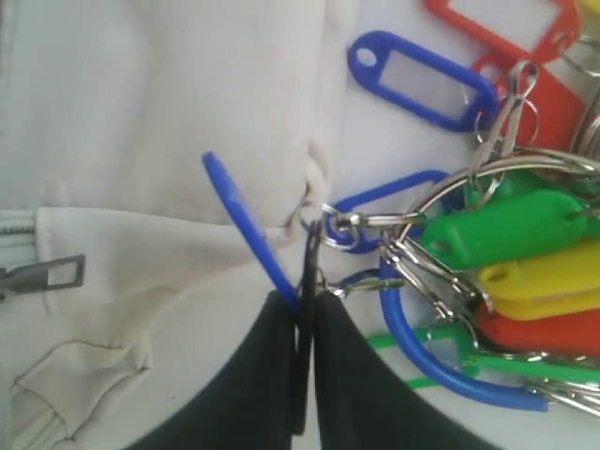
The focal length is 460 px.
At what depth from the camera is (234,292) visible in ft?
0.612

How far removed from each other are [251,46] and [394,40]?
44 mm

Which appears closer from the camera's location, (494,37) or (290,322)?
(290,322)

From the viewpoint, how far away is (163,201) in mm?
149

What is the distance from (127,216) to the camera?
0.489 feet

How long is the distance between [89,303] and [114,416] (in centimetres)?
8.7

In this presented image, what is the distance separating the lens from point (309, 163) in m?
0.147

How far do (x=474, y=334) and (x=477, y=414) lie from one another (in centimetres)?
4.4

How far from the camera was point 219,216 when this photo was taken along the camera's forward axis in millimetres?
150

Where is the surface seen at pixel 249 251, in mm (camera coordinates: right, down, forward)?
(-16, 15, 155)

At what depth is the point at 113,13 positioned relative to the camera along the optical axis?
0.132m

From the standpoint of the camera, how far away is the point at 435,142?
154 millimetres

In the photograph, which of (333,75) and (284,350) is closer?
(284,350)

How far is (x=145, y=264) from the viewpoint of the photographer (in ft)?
0.504

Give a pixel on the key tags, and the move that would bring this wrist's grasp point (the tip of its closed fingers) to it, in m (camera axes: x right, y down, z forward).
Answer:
(507, 233), offset (0.061, -0.025, 0.019)

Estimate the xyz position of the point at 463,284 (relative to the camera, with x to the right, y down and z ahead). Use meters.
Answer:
(0.053, 0.025, 0.148)

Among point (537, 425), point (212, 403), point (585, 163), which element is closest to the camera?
point (212, 403)

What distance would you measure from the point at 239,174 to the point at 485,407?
0.410 feet
